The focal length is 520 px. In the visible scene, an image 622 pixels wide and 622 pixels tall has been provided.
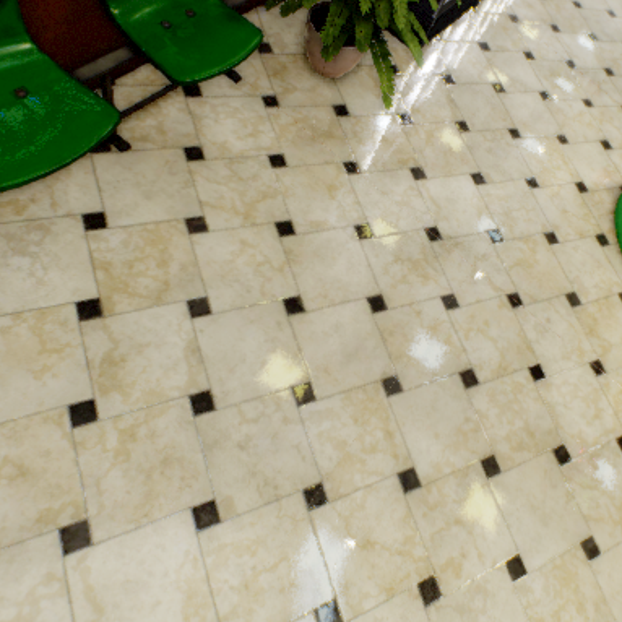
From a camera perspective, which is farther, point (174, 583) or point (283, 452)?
point (283, 452)

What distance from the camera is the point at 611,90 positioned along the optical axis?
13.5ft

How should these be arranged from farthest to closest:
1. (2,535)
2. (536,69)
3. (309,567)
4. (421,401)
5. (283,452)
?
1. (536,69)
2. (421,401)
3. (283,452)
4. (309,567)
5. (2,535)

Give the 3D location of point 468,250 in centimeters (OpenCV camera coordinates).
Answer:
(95, -37, 300)

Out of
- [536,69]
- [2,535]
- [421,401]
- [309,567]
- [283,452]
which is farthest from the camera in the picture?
[536,69]

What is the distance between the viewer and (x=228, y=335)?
2.47 meters

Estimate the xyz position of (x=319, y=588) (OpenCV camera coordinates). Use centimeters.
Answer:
(5, 109, 214)

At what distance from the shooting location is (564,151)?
11.8 feet

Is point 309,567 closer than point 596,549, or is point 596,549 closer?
point 309,567

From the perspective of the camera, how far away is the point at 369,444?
2.41 m

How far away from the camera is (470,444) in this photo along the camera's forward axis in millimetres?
2522

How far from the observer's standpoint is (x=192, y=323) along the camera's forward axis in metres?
2.45

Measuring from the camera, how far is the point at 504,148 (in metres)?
3.45

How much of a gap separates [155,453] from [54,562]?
1.50 feet

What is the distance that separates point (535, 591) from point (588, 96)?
3724 millimetres

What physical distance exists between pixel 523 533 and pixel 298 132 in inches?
96.7

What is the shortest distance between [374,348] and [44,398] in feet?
4.63

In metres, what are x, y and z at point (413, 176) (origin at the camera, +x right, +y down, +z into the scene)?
(0.65, -0.85, 3.14)

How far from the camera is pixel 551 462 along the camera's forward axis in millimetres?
2582

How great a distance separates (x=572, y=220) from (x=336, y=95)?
5.89 feet

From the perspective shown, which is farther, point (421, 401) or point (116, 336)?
point (421, 401)

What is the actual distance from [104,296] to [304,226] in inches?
40.1

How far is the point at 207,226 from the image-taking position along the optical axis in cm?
267
